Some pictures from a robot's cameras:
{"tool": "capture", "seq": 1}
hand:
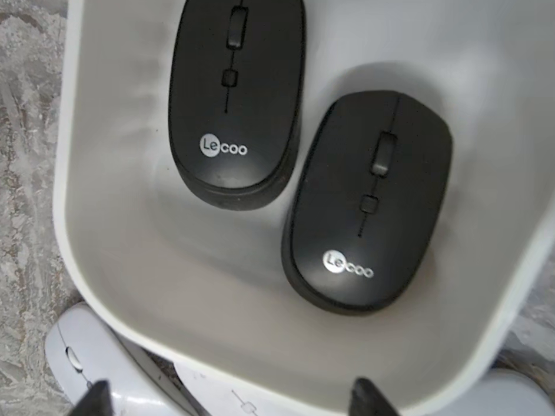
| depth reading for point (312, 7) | 175 mm |
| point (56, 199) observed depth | 151 mm |
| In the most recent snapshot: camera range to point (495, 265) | 155 mm |
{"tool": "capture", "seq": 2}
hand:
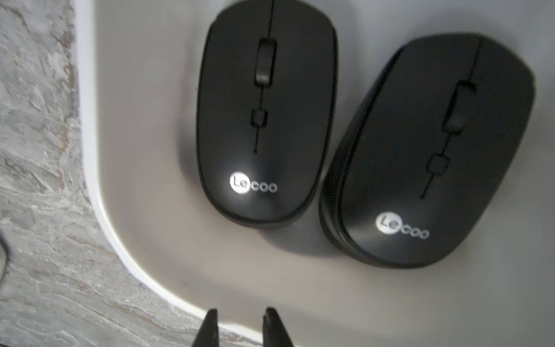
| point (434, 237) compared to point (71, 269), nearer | Point (434, 237) |
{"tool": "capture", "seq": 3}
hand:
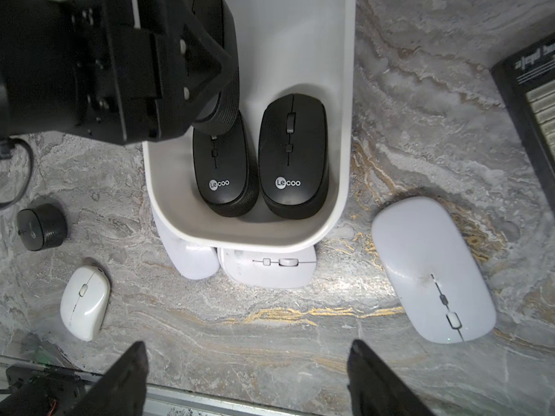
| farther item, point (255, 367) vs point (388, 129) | Point (255, 367) |
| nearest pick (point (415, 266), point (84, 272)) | Point (415, 266) |
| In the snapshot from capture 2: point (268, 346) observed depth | 82 mm |
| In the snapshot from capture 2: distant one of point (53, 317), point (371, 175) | Point (53, 317) |
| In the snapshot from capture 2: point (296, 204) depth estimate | 111 mm |
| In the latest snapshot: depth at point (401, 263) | 228 mm |
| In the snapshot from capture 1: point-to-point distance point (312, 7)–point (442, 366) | 146 mm |
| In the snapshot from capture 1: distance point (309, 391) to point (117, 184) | 121 mm |
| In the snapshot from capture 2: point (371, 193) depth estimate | 109 mm |
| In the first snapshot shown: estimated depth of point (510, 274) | 141 mm |
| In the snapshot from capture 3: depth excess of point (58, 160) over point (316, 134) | 115 mm |
